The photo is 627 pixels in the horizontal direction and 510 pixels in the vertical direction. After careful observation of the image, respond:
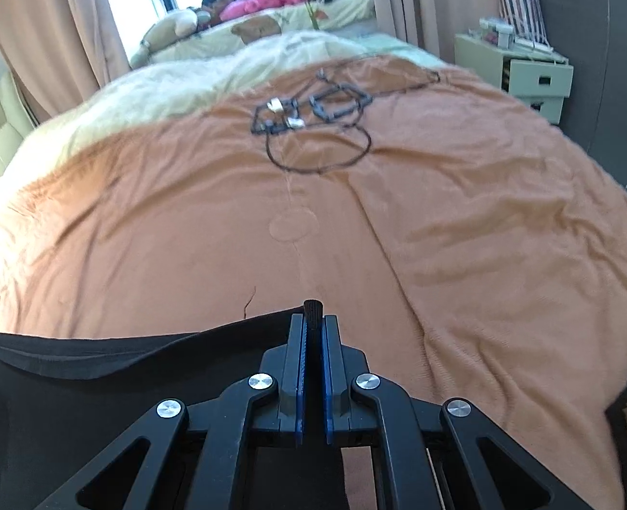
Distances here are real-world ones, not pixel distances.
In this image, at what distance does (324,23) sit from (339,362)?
1355 millimetres

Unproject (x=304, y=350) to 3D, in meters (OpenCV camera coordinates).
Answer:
(-0.003, 0.030, 0.094)

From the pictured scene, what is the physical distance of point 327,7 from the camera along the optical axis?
985mm

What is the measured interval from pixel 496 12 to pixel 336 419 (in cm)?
155.2

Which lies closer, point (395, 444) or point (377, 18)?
point (395, 444)

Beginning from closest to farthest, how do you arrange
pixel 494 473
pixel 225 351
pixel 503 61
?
1. pixel 494 473
2. pixel 225 351
3. pixel 503 61

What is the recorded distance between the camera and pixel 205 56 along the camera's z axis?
1062 mm

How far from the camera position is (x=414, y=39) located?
982mm

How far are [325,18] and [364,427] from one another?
1.384m

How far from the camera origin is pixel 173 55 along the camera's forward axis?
1.029 meters

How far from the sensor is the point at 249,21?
103.1cm

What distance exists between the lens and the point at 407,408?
0.211 ft

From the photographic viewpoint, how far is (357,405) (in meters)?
0.072

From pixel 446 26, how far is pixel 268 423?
142.9 centimetres

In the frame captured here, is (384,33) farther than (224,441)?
Yes

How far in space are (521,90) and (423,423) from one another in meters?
1.170

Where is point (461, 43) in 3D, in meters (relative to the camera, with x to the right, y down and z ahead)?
(0.603, -0.854, 0.934)

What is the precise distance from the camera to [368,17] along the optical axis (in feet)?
3.279

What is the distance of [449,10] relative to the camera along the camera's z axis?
34.68 inches

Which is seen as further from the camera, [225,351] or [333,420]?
[225,351]

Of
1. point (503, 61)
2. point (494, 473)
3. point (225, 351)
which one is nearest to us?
point (494, 473)

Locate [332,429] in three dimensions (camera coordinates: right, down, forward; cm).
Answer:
(0.4, 4.1, 6.4)

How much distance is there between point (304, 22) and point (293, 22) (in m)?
0.045
